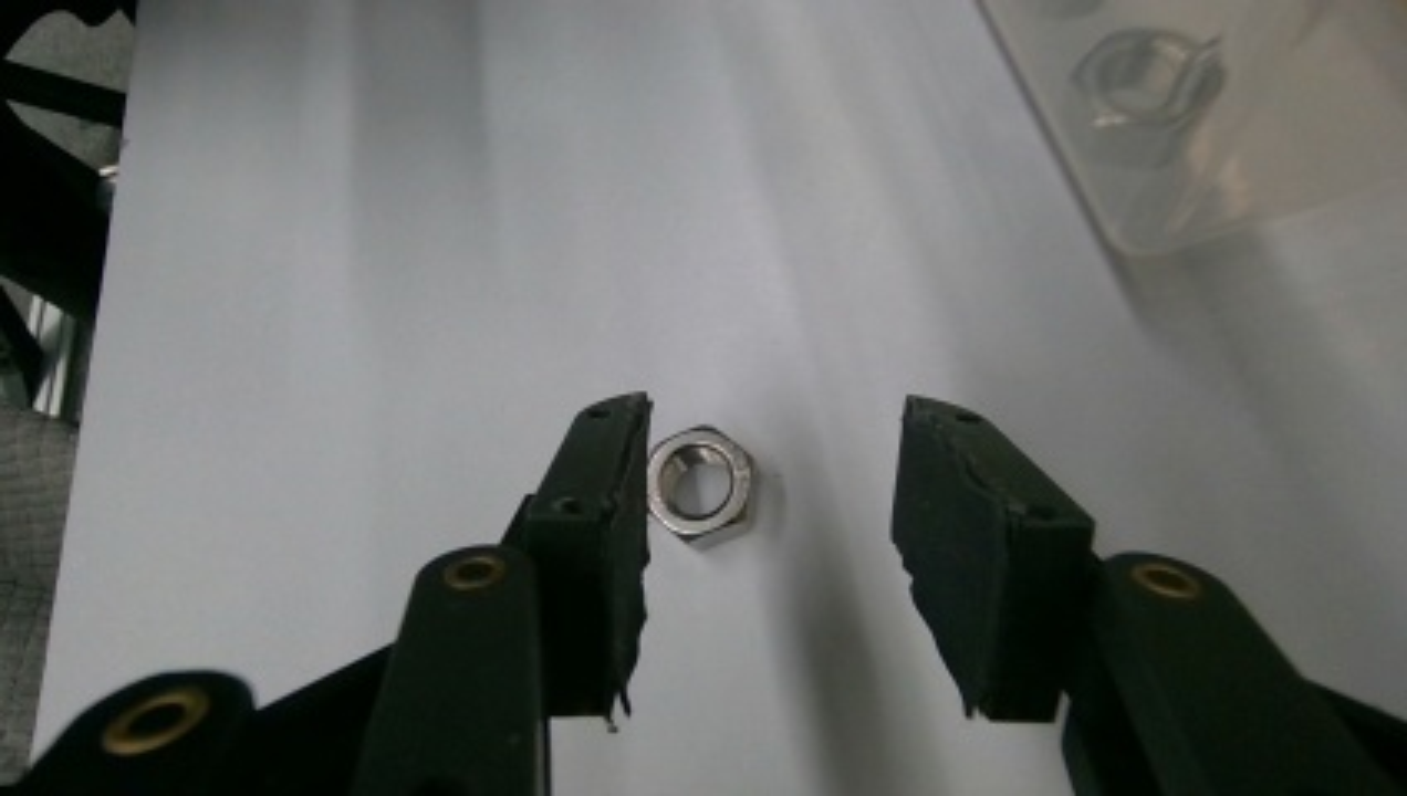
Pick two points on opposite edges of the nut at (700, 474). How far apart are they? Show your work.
Actual size ≈ 2.2 cm
Edges: (700, 429), (700, 542)
Apparent size = 542 − 429 = 113 px
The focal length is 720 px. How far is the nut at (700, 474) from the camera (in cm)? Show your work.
Distance = focal length × actual size ÷ apparent size = 720 × 2.2 ÷ 113 = 14.0 cm
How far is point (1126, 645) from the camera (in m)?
0.060
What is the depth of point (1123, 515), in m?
0.135
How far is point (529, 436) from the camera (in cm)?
16.3
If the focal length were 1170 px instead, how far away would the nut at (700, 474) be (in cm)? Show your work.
Distance = focal length × actual size ÷ apparent size = 1170 × 2.2 ÷ 113 = 22.8 cm
